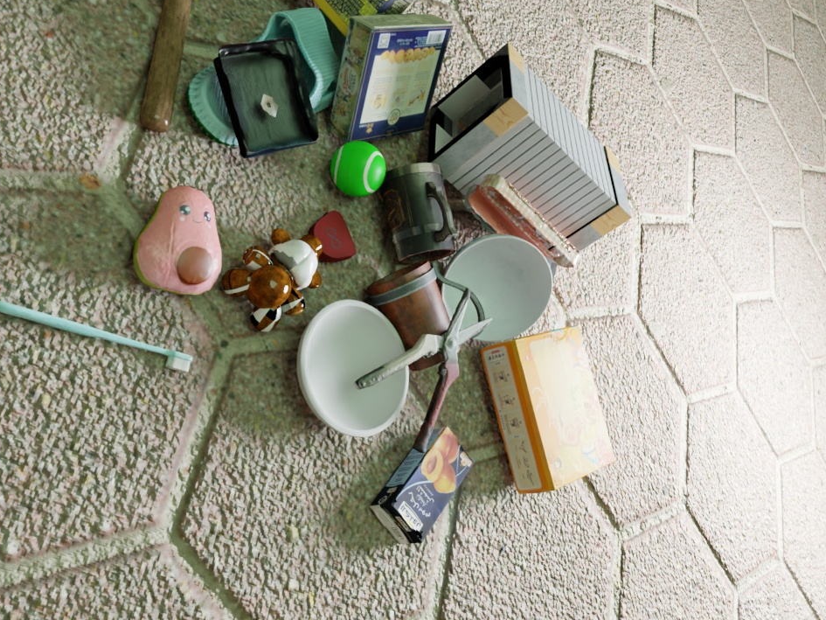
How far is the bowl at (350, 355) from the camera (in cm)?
88.0
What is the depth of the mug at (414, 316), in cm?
95.3
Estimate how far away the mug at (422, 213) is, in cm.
97.7
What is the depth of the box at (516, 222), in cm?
105.2
